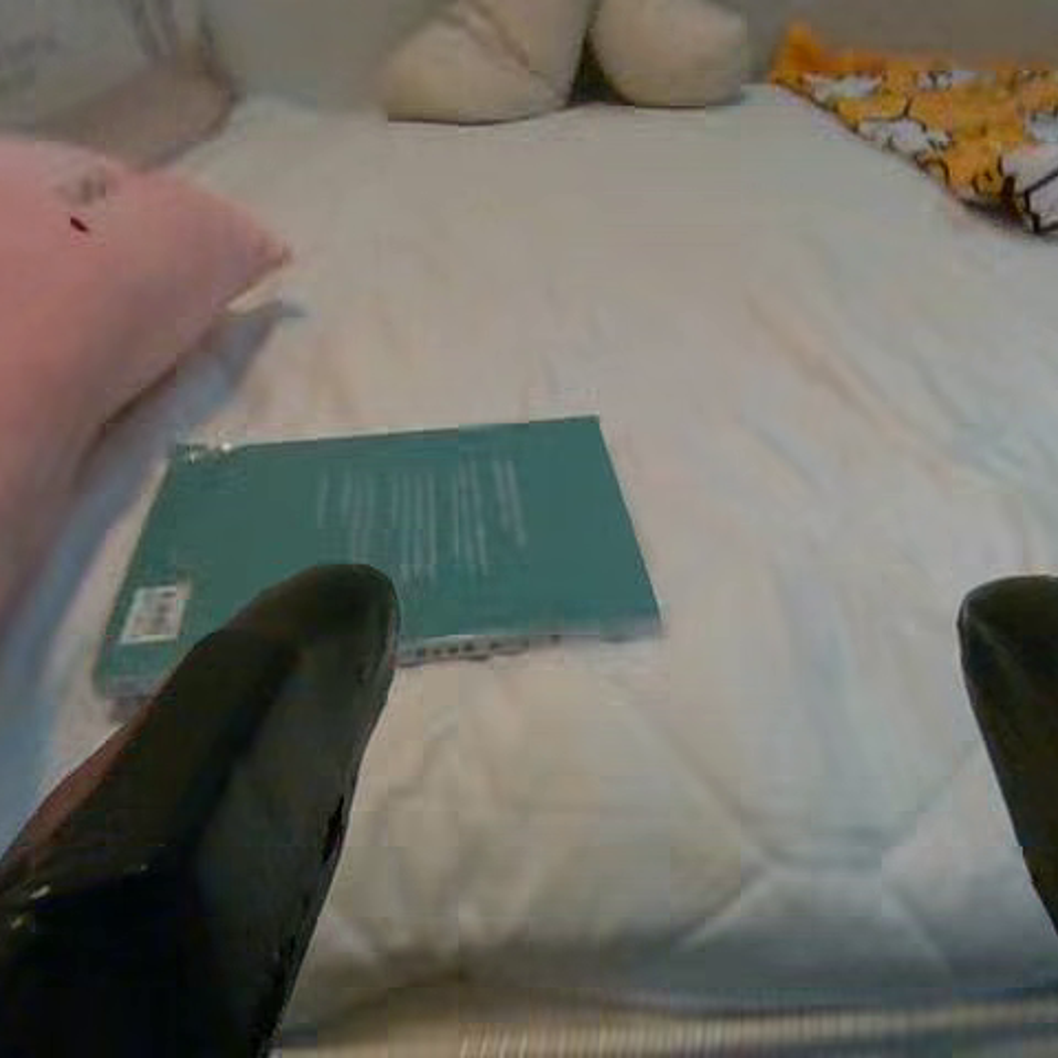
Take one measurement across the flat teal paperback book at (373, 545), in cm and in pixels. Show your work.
Physical size ≈ 22.7 cm
Opposite edges: (124, 579), (629, 512)
Size in the image = sqrt((629 - 124)^2 + (579 - 512)^2) = 509 px
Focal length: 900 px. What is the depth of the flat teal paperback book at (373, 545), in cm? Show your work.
Distance = focal length * physical size / size in the image = 900 * 22.7 / 509 = 40.1 cm
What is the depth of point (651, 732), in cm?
33.3
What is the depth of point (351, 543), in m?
0.412
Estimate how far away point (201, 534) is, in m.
0.415
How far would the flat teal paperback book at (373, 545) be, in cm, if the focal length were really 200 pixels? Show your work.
Distance = focal length * physical size / size in the image = 200 * 22.7 / 509 = 8.9 cm
